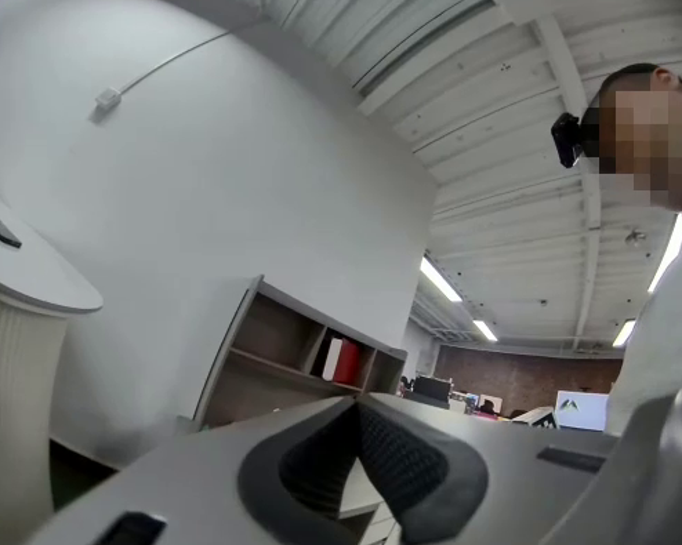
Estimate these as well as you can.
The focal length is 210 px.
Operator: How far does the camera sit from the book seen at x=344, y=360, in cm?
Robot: It's roughly 88.0 cm from the lens.
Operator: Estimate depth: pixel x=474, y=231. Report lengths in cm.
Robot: 204.5 cm.
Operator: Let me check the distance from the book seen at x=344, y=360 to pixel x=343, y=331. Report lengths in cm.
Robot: Straight line: 13.4 cm.
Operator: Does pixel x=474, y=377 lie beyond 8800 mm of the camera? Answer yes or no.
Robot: No.
